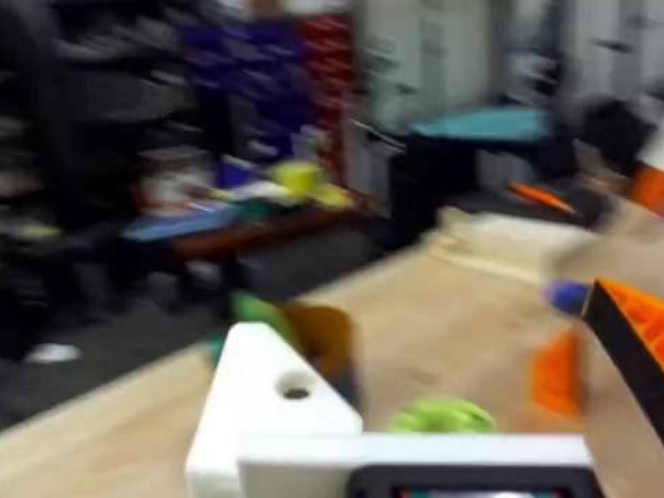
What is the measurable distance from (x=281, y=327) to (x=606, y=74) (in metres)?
2.948

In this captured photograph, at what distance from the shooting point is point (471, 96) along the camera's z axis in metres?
3.394

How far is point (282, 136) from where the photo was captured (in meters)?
3.852

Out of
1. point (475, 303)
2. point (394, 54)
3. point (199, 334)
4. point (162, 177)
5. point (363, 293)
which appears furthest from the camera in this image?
point (394, 54)

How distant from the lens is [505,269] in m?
0.737

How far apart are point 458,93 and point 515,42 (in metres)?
0.514

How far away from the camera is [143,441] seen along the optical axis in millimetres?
517

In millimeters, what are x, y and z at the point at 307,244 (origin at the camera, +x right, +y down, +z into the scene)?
(-175, -35, 3731)

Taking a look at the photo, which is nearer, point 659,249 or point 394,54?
point 659,249

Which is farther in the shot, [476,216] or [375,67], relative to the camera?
[375,67]

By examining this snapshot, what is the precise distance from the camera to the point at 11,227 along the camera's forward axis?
3.434 m

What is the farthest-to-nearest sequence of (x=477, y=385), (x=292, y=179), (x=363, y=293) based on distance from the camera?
(x=292, y=179) > (x=363, y=293) > (x=477, y=385)

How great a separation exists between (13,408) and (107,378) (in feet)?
1.281

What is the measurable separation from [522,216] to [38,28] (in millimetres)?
3398

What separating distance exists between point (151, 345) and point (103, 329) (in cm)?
46.9

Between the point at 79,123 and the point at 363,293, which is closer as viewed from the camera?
the point at 363,293

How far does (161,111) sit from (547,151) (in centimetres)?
282.2

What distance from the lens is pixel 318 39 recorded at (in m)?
3.512

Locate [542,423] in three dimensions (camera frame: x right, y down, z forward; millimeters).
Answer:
(188, 155, 437)

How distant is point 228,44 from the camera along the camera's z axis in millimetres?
3592

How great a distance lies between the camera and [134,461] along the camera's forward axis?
49.1 centimetres

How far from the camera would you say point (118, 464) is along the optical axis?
19.34 inches

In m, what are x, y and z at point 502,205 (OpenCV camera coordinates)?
(0.301, -0.077, 0.874)
